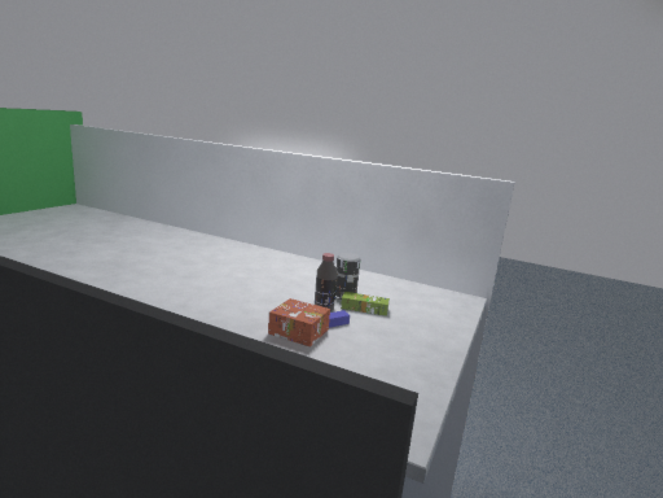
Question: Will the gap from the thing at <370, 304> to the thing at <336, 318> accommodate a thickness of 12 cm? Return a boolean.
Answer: False

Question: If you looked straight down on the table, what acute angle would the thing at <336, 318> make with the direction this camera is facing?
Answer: 58°.

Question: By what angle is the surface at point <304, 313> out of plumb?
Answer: 90°.

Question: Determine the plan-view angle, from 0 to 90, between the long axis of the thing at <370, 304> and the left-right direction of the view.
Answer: 12°.

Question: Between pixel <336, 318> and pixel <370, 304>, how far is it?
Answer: 13 cm.

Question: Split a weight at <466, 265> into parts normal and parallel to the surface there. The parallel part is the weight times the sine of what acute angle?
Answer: 90°.

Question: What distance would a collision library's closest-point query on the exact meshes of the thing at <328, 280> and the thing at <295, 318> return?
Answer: 8 cm.

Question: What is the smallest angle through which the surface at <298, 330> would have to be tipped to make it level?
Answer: 90°.

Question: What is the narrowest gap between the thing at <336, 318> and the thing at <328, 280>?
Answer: 5 cm.

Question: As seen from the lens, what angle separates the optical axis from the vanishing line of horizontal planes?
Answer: 17°.

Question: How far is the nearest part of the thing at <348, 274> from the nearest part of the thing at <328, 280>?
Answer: 4 cm.

